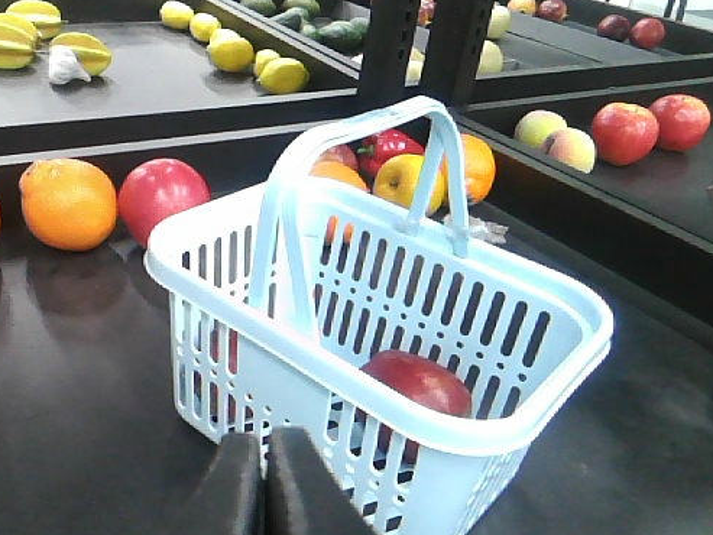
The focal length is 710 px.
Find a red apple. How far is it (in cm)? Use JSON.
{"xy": [625, 127], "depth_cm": 107.9}
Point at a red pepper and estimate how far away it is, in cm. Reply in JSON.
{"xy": [385, 145], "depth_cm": 93.3}
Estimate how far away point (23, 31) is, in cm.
121.4
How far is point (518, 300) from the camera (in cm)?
49.4
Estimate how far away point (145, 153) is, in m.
0.813
